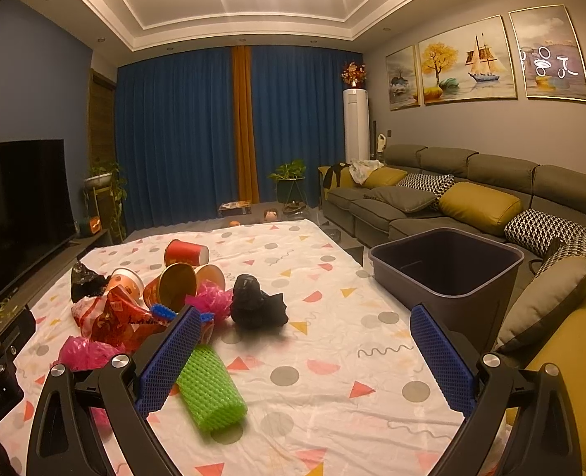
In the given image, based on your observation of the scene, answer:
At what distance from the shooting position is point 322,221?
3055 millimetres

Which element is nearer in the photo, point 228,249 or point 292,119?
point 228,249

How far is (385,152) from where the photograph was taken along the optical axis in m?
2.884

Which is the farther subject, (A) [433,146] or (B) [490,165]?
(A) [433,146]

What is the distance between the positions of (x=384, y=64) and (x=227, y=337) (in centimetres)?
361.5

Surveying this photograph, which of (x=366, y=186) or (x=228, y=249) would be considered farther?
(x=366, y=186)

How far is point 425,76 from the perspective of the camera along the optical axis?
2.046 metres

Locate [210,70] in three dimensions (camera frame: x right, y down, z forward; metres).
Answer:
(-1.108, -2.197, 2.724)

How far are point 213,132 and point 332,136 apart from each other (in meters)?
1.627

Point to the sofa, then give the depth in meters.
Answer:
[501,170], 1.323 meters

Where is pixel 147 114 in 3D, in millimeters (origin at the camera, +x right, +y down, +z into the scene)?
(-1940, -1615, 2687)

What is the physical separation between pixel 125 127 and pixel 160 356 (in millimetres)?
3725

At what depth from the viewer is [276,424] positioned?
19.4cm

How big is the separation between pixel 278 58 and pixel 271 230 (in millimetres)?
3231

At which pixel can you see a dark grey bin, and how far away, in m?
(450, 273), 0.465 m

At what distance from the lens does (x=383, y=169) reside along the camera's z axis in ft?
8.425

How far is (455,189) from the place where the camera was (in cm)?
161.6

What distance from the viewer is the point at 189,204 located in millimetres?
3186

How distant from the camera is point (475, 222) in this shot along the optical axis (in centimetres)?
134.8
